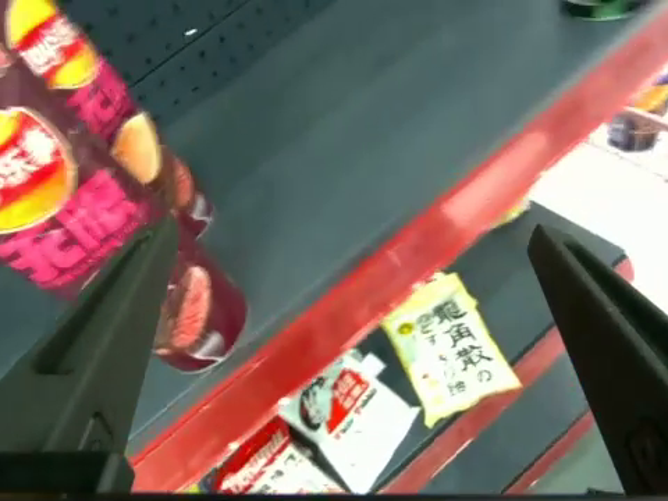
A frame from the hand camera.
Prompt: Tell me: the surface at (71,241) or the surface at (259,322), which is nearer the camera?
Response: the surface at (71,241)

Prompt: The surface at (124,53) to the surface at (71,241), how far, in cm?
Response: 30.3 centimeters

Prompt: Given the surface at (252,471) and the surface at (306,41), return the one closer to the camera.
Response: the surface at (306,41)

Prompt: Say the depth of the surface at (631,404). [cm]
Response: 8.8 centimeters

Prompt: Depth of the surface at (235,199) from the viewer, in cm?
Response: 35.7 centimeters

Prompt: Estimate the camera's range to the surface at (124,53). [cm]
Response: 41.4 centimeters

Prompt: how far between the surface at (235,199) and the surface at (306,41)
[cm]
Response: 21.8 centimeters

